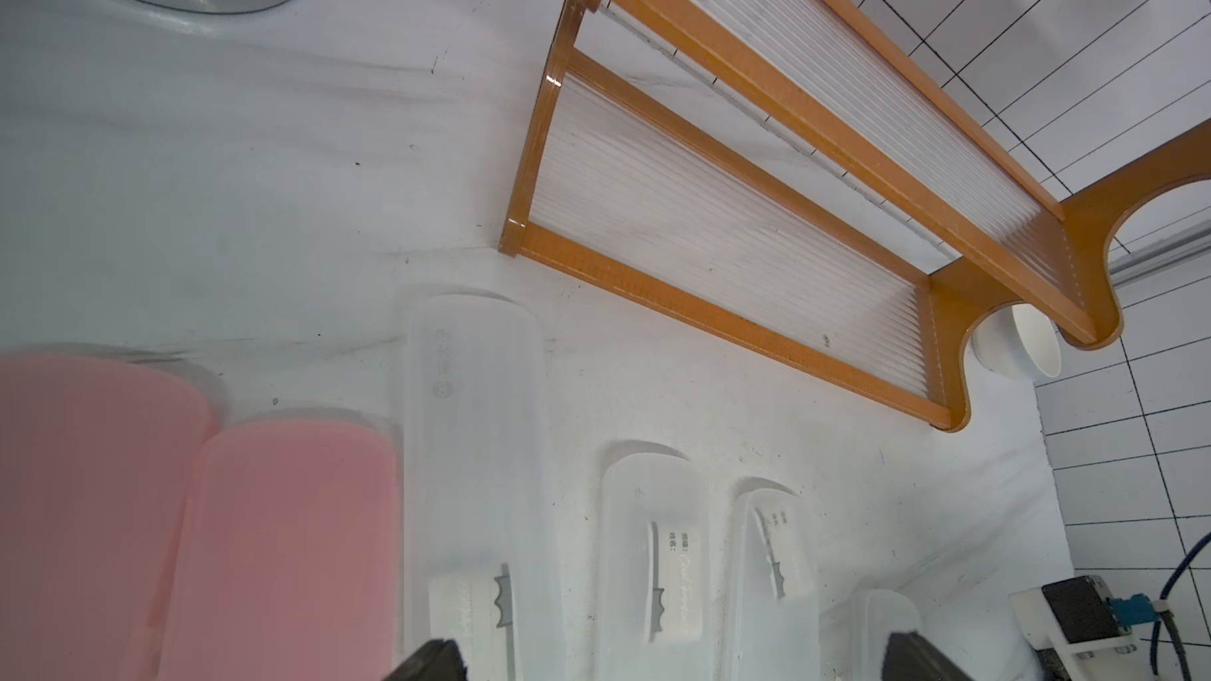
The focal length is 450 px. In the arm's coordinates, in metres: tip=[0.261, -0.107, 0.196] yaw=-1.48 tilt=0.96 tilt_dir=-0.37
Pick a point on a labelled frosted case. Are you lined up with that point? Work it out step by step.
Labelled frosted case: at (481, 563)
Spot straight below the gripper: (479, 608)
Error right in the image ≈ -0.001 m
Error up in the image ≈ 0.021 m
Image right, in the arm's axes = (cos(yaw), sin(yaw)) = (cos(-1.48), sin(-1.48)) = (0.091, -0.996)
Image up, in the arm's axes = (-sin(yaw), cos(yaw)) = (0.996, 0.091)
Move = error right × image right + error up × image up = -0.001 × (0.091, -0.996) + 0.021 × (0.996, 0.091) = (0.021, 0.003) m
Target = tip + move = (0.261, -0.107) + (0.021, 0.003) = (0.282, -0.104) m
Length of the move = √(0.021² + 0.003²) = 0.021 m
Lined up (within 0.02 m)? 0.021 ≥ 0.02, so no
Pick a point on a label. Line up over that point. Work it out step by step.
Label: at (676, 588)
Spot straight below the gripper: (479, 608)
Error right in the image ≈ 0.124 m
Error up in the image ≈ 0.008 m
Image right, in the arm's axes = (cos(yaw), sin(yaw)) = (cos(-1.48), sin(-1.48)) = (0.091, -0.996)
Image up, in the arm's axes = (-sin(yaw), cos(yaw)) = (0.996, 0.091)
Move = error right × image right + error up × image up = 0.124 × (0.091, -0.996) + 0.008 × (0.996, 0.091) = (0.019, -0.123) m
Target = tip + move = (0.261, -0.107) + (0.019, -0.123) = (0.280, -0.230) m
Length of the move = √(0.019² + (-0.123)²) = 0.124 m
Lined up already (within 0.02 m)? 0.124 ≥ 0.02, so no
